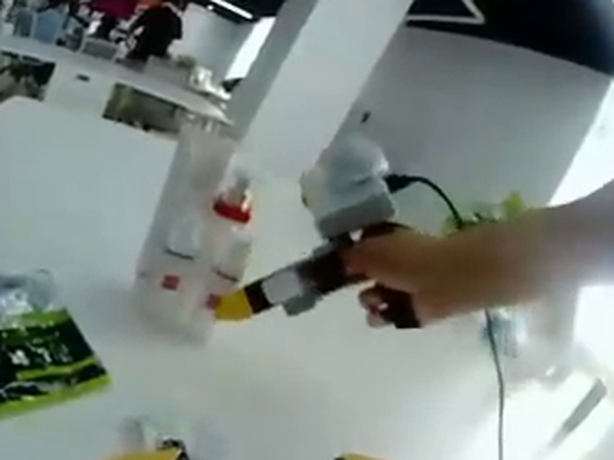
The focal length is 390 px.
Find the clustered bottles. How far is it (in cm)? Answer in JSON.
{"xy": [199, 240], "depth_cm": 35.1}
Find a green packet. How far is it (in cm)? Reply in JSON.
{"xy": [19, 342], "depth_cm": 26.4}
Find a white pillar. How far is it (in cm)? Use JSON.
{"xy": [321, 54], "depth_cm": 247.7}
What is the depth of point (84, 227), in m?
0.461
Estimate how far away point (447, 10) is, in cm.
260.2
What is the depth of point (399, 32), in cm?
325.1
